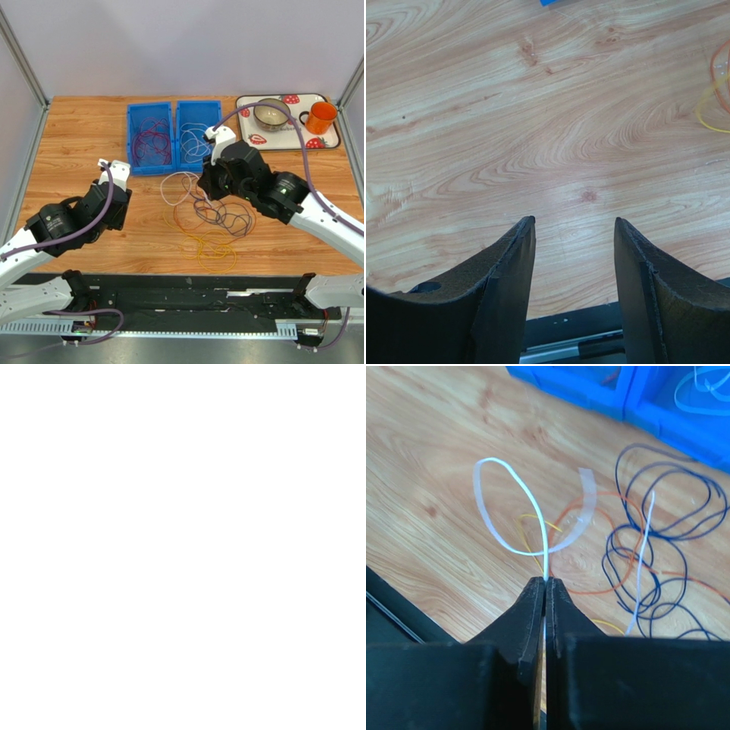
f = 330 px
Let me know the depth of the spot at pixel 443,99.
15.2 inches.

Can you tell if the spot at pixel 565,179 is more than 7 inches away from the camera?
Yes.

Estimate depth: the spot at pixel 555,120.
14.0 inches.

